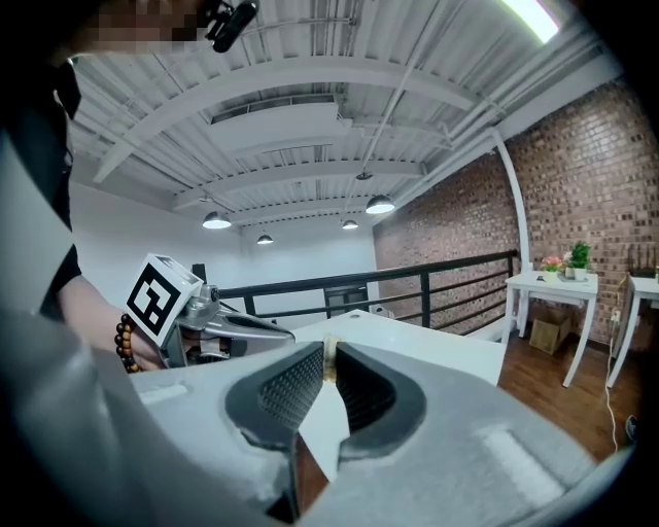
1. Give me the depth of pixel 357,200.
About 15.2ft
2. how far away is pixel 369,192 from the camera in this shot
About 14.3ft
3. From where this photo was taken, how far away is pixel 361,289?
About 23.2ft
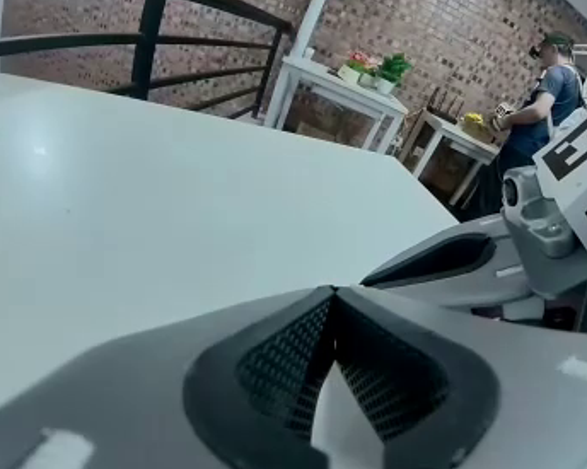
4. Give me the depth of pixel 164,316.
About 0.5ft
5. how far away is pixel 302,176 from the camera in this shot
About 1.0ft
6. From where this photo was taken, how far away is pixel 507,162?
About 3.8ft
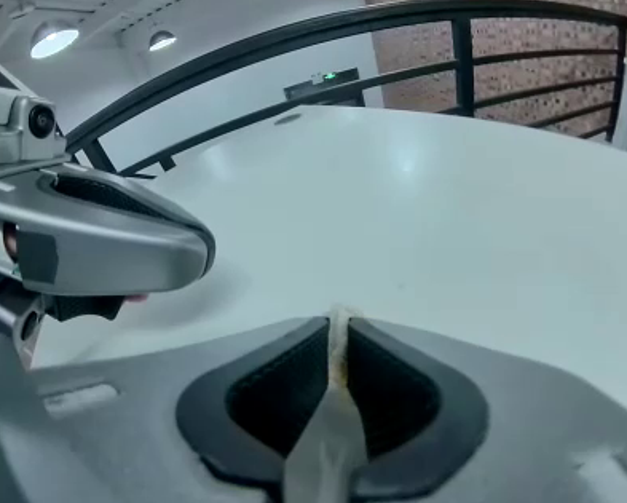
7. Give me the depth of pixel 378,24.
About 1.7ft
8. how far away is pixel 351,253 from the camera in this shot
About 0.6ft
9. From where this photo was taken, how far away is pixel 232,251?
About 0.7ft
